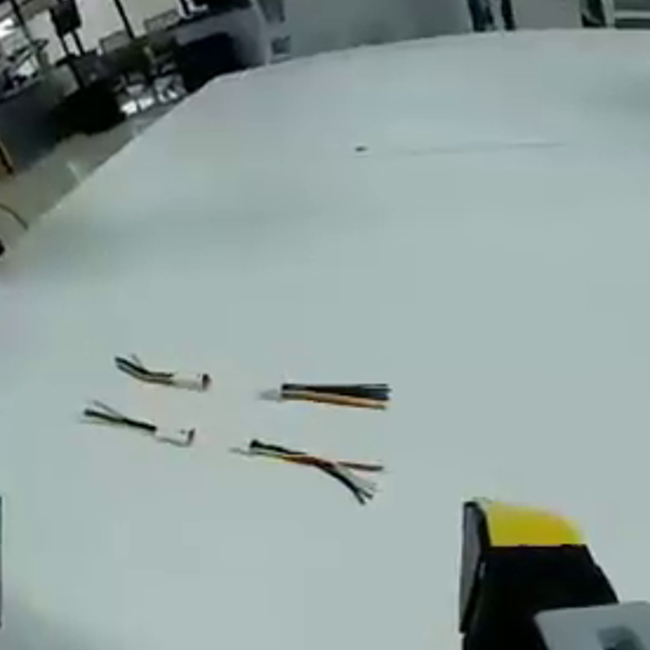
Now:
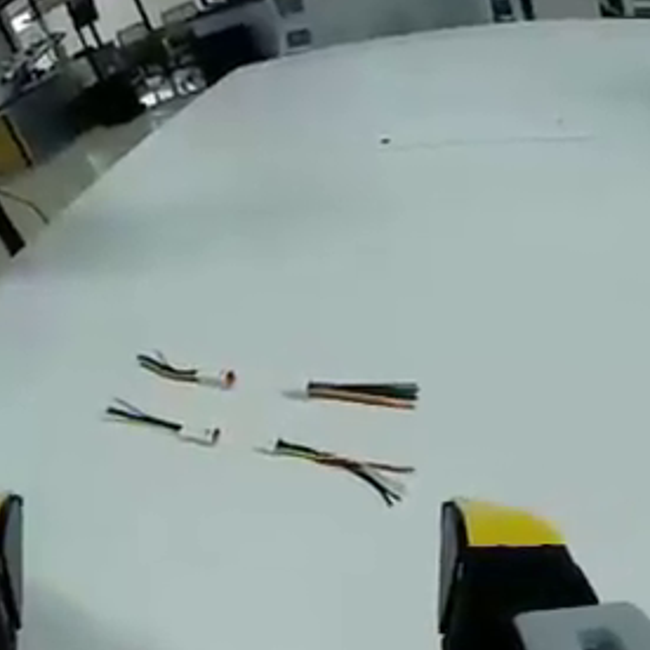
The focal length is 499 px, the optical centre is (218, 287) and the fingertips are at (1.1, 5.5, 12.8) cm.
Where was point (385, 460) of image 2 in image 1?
[356, 459]
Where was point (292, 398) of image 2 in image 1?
[267, 399]
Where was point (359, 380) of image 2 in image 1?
[332, 381]
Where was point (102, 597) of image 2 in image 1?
[78, 596]
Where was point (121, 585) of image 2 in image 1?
[97, 584]
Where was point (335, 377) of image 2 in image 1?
[309, 379]
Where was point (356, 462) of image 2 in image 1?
[329, 462]
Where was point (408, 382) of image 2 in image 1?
[379, 383]
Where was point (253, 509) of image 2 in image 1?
[227, 509]
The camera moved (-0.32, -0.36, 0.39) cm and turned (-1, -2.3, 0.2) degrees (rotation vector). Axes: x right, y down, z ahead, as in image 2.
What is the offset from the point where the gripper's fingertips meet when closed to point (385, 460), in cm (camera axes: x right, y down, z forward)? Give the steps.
Match in image 1: (356, 459)
Lens distortion: too large to triangulate
Estimated depth ≈ 24.0 cm
Right of the camera ≈ 8.7 cm
Down from the camera ≈ 9.1 cm
From the fingertips = (right, down, depth) - fingertips = (8.7, 9.1, 24.0) - (1.1, 5.5, 12.8) = (7.6, 3.6, 11.2) cm
Between the fingers? no
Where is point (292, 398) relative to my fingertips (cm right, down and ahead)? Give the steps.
Match in image 1: (267, 399)
Lens distortion: small
Without the rotation = (267, 399) rotated by (1, 2.3, -0.2) degrees = (287, 390)
Parallax in y = 390 - 398 = -8 px, too small to triangulate
Estimated depth ≈ 30.0 cm
Right of the camera ≈ 4.6 cm
Down from the camera ≈ 6.9 cm
From the fingertips = (right, down, depth) - fingertips = (4.6, 6.9, 30.0) - (1.1, 5.5, 12.8) = (3.5, 1.4, 17.2) cm
Between the fingers? no
